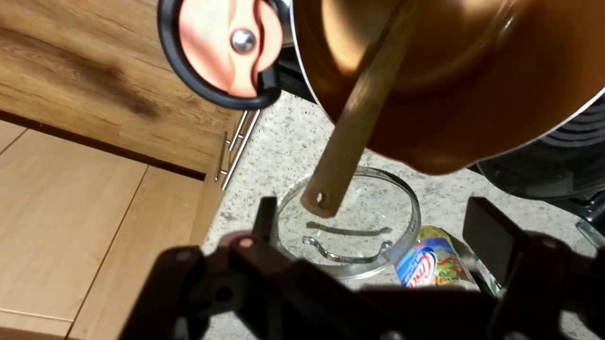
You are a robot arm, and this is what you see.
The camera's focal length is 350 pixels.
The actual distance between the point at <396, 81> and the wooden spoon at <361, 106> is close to 15 centimetres.
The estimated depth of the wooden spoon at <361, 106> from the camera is 23 centimetres.
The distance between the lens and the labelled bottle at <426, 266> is 52 centimetres.
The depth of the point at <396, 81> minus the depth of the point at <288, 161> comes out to -12 centimetres.
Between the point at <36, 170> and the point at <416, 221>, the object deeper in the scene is the point at <36, 170>.
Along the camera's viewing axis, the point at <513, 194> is 45 centimetres out.
